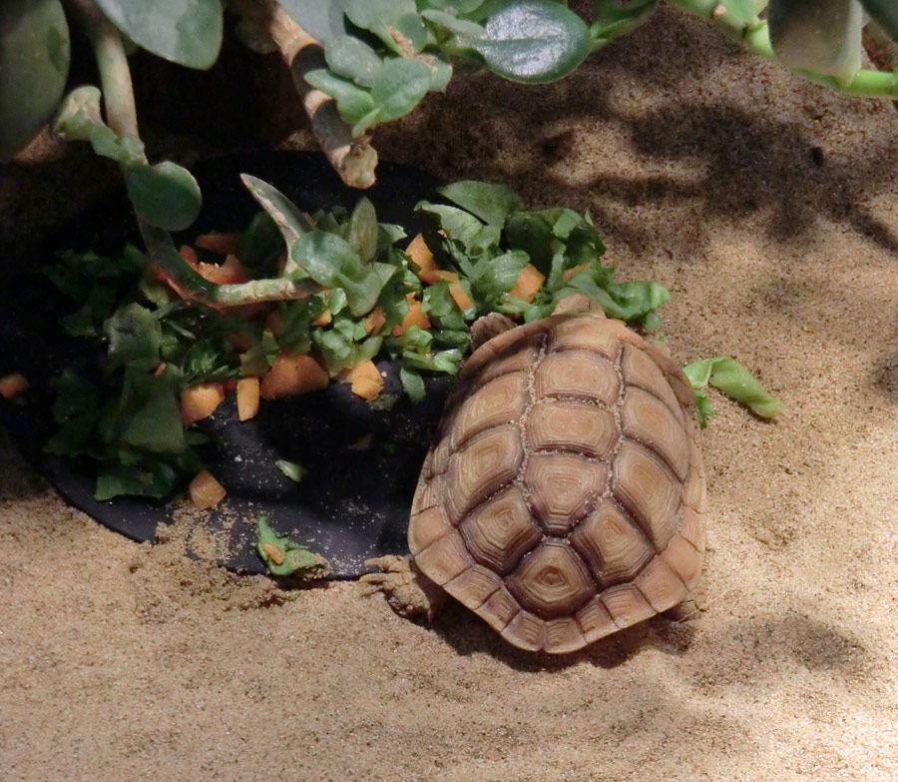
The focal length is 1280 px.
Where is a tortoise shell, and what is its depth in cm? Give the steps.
Pixel: (564, 483)
Endpoints: (534, 648), (594, 316)
Apparent size = √((594 − 534)² + (648 − 316)²) = 337 px
True size ≈ 12.8 cm
Distance from the camera = focal length × true size / apparent size = 1280 × 12.8 / 337 = 48.6 cm
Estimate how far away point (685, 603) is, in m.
0.486
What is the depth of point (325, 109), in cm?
42.1
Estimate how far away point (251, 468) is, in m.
0.500
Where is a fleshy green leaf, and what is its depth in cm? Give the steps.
Pixel: (733, 384)
Endpoints: (692, 363), (781, 409)
Apparent size = √((781 − 692)² + (409 − 363)²) = 100 px
True size ≈ 4.1 cm
Distance from the camera = focal length × true size / apparent size = 1280 × 4.1 / 100 = 52.5 cm
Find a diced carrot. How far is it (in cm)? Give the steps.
Pixel: (293, 377)
Endpoints: (259, 387), (326, 370)
Apparent size = √((326 − 259)² + (387 − 370)²) = 69 px
True size ≈ 2.7 cm
Distance from the camera = focal length × true size / apparent size = 1280 × 2.7 / 69 = 50.1 cm
